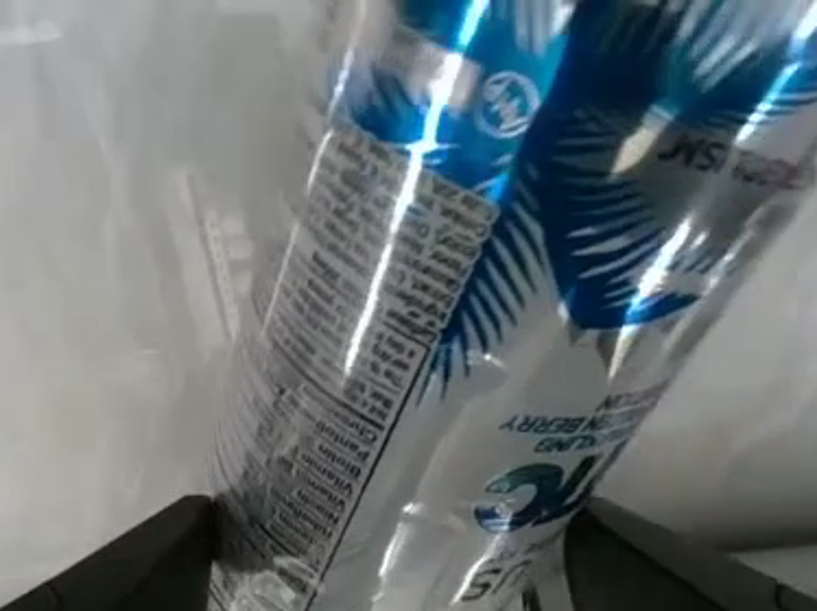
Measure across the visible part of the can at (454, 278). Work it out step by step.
Physical size ~ 4.9 cm
Edge pixels: (308, 175), (647, 414)
Apparent size = sqrt((647 - 308)**2 + (414 - 175)**2) = 415 px
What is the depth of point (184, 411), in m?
0.145
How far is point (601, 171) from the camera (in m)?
0.067
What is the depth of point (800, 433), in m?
0.139
